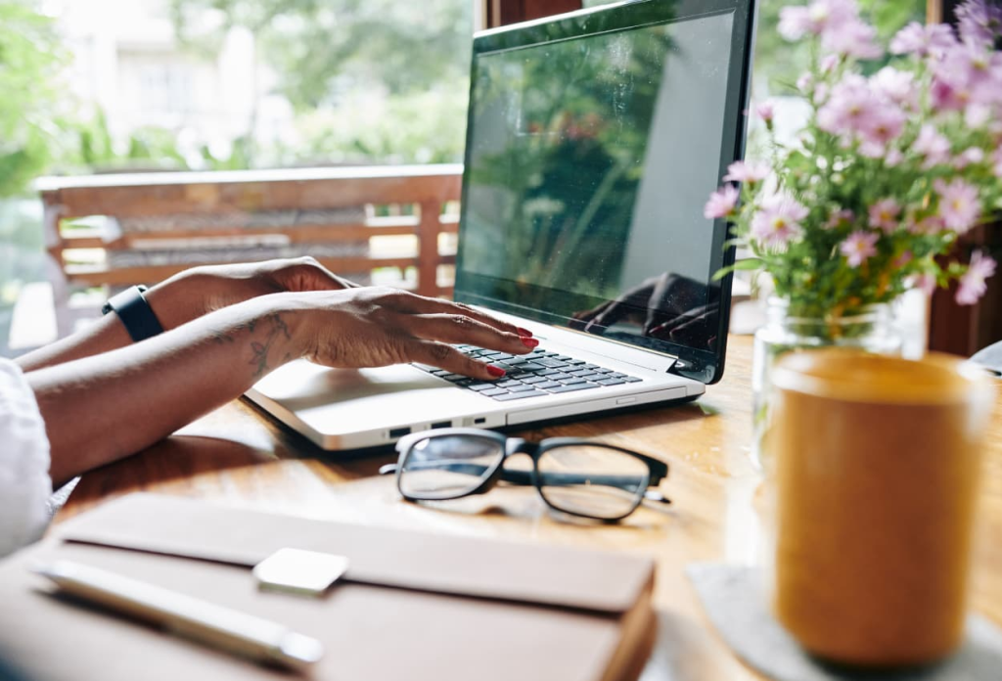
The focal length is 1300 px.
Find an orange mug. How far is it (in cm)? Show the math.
Pixel: (874, 502)
Edges: (871, 664), (880, 357)
Span in pixels = √((880 − 871)² + (664 − 357)²) = 307 px
Real span ≈ 10.6 cm
Depth = focal length × real span ÷ span in pixels = 1300 × 10.6 ÷ 307 = 44.9 cm
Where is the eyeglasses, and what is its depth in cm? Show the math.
Pixel: (546, 472)
Edges: (384, 466), (659, 481)
Span in pixels = √((659 − 384)² + (481 − 466)²) = 275 px
Real span ≈ 13.5 cm
Depth = focal length × real span ÷ span in pixels = 1300 × 13.5 ÷ 275 = 63.8 cm
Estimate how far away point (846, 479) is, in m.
0.45
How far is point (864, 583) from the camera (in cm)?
44.9
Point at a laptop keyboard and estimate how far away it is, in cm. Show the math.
Pixel: (532, 374)
Edges: (416, 366), (640, 380)
Span in pixels = √((640 − 416)² + (380 − 366)²) = 224 px
Real span ≈ 14.1 cm
Depth = focal length × real span ÷ span in pixels = 1300 × 14.1 ÷ 224 = 81.8 cm
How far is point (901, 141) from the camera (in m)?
0.53
